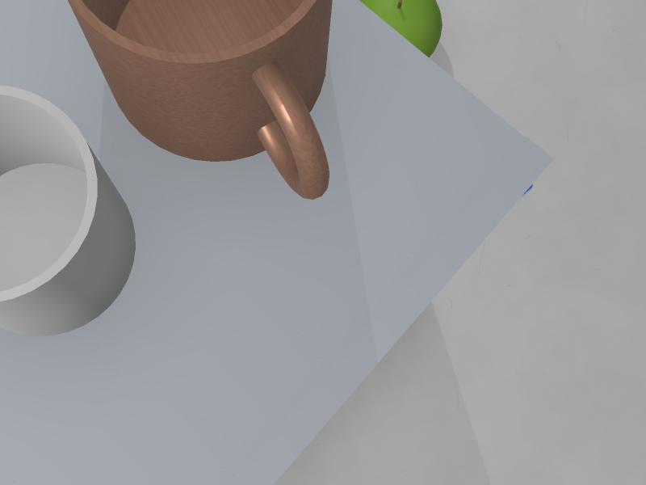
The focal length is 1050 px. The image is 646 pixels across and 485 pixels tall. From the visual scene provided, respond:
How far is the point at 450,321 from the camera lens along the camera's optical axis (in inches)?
30.04

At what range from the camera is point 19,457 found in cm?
38.1

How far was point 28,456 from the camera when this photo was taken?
0.381m

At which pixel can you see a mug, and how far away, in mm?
(220, 84), 324 mm

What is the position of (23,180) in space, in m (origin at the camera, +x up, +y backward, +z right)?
(0.023, -0.398, -0.113)

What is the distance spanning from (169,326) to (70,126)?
9.9 centimetres

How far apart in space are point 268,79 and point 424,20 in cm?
44.9

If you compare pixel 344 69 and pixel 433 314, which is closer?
pixel 344 69

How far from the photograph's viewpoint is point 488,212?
405 mm

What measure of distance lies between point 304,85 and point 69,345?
12.9 cm

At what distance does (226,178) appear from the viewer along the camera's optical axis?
405 mm

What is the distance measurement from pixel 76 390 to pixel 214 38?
5.70 inches

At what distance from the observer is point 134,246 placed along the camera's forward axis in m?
0.395

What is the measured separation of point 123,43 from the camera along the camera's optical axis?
1.005 ft

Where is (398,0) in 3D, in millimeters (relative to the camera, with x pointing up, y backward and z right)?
(171, -744, 53)

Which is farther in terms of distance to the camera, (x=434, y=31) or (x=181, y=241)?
(x=434, y=31)

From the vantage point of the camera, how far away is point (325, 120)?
411 millimetres

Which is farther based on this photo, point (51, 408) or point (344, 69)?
point (344, 69)
